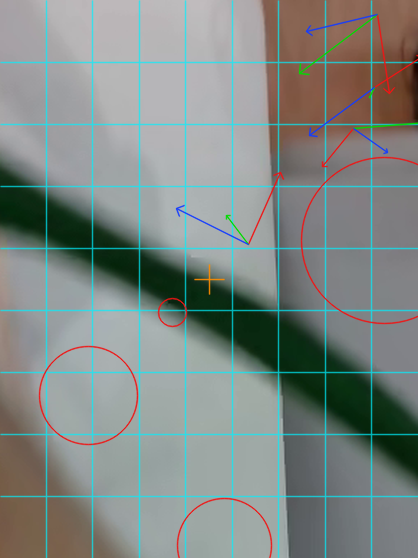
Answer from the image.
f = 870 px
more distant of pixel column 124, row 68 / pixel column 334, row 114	pixel column 334, row 114
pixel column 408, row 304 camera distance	72 centimeters
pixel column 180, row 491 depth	58 centimeters
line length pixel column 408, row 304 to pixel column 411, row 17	299 centimeters
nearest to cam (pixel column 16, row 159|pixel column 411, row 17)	pixel column 16, row 159
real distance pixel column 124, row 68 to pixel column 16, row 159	12 centimeters
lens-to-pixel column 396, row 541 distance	74 centimeters
